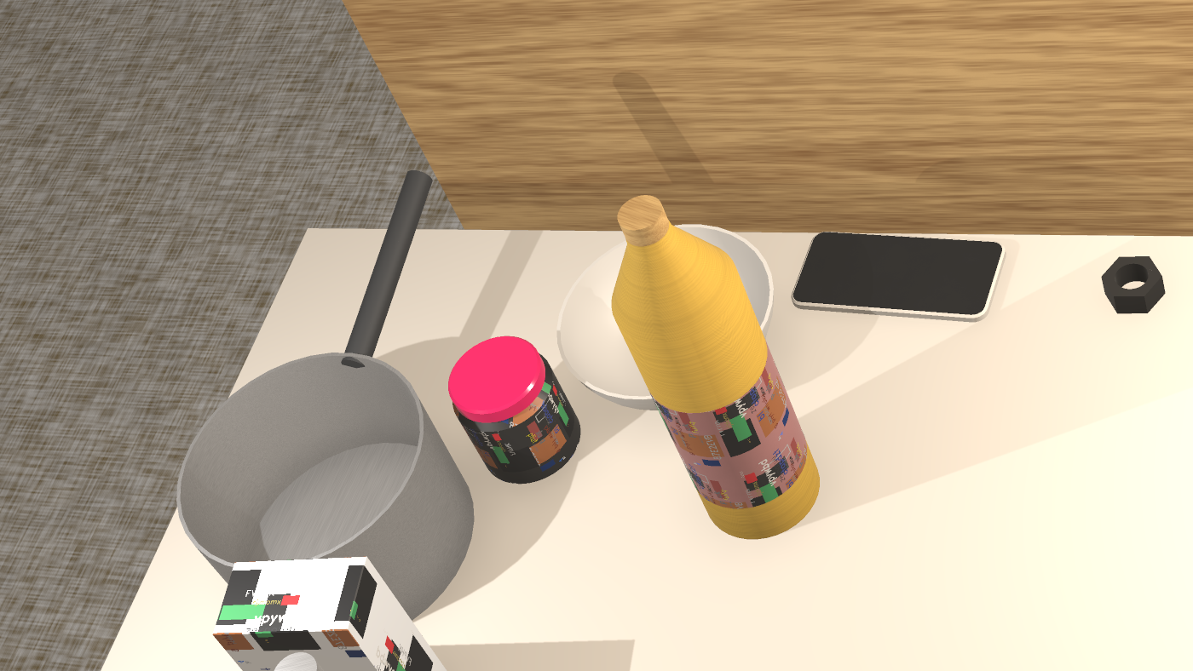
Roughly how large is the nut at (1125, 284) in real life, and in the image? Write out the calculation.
True span: about 4.3 cm
Endpoints: (1103, 284), (1163, 284)
Apparent span = 1163 - 1103 = 60 px
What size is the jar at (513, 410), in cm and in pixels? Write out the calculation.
True span: about 11.5 cm
Endpoints: (478, 344), (548, 476)
Apparent span = sqrt((548 - 478)^2 + (476 - 344)^2) = 149 px
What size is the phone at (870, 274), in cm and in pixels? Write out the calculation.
True span: about 15.9 cm
Endpoints: (800, 270), (997, 282)
Apparent span = sqrt((997 - 800)^2 + (282 - 270)^2) = 197 px
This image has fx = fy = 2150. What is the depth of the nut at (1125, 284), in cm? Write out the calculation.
Depth = focal length * true span / apparent span = 2150 * 4.3 / 60 = 154.1 cm
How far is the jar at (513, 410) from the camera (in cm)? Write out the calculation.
Depth = focal length * true span / apparent span = 2150 * 11.5 / 149 = 165.9 cm
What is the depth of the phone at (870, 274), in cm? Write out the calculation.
Depth = focal length * true span / apparent span = 2150 * 15.9 / 197 = 173.5 cm
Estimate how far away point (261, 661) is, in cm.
147.1
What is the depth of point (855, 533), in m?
1.546
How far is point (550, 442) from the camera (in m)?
1.641
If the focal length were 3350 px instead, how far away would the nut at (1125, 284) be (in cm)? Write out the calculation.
Depth = focal length * true span / apparent span = 3350 * 4.3 / 60 = 240.1 cm
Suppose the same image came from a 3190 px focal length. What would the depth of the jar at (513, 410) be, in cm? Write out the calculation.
Depth = focal length * true span / apparent span = 3190 * 11.5 / 149 = 246.2 cm
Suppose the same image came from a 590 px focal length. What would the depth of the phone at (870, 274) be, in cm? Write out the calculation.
Depth = focal length * true span / apparent span = 590 * 15.9 / 197 = 47.6 cm
